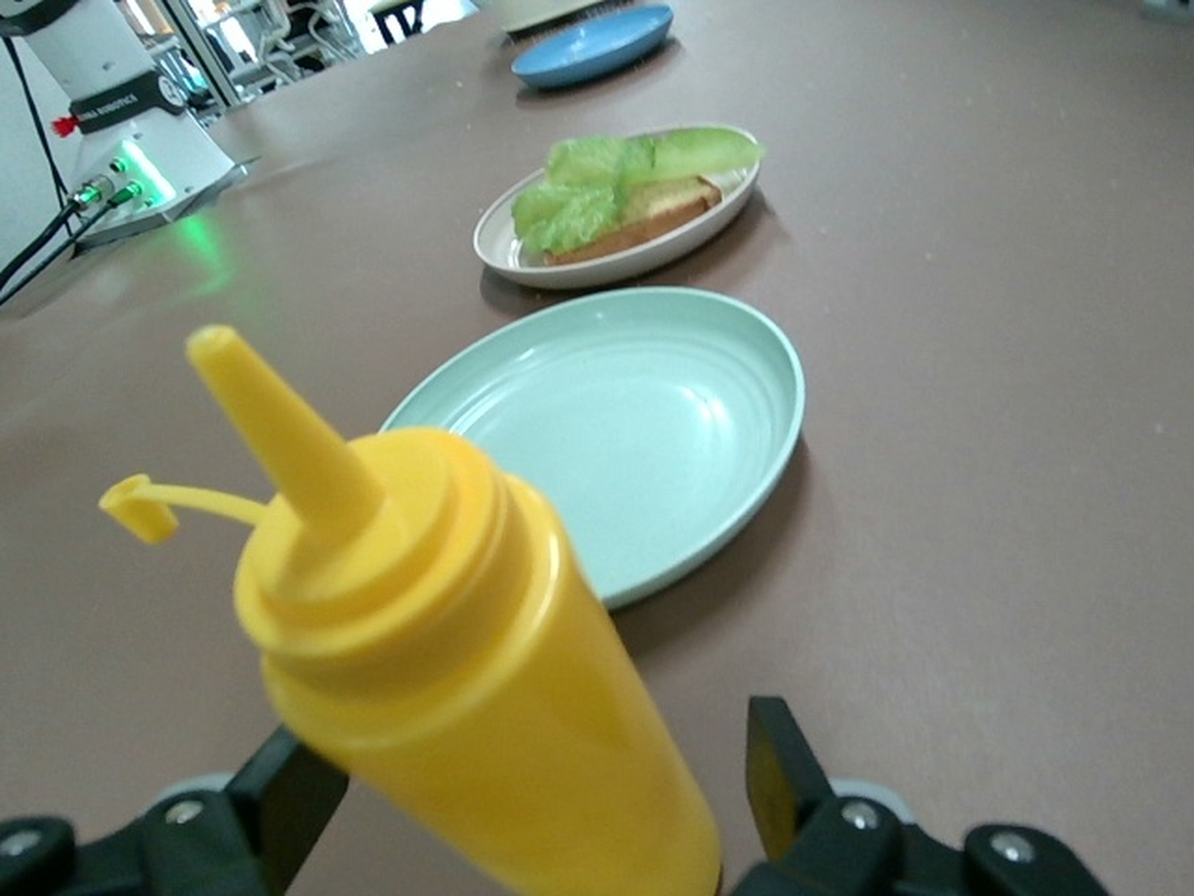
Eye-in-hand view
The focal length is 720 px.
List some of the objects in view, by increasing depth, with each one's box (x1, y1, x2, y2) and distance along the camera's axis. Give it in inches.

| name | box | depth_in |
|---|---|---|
| mint green plate | [382, 287, 804, 609] | 12.7 |
| bread slice | [547, 177, 722, 265] | 17.7 |
| green lettuce leaf | [513, 127, 765, 252] | 18.5 |
| white oval plate | [474, 162, 761, 289] | 19.4 |
| blue plate | [511, 6, 673, 88] | 34.6 |

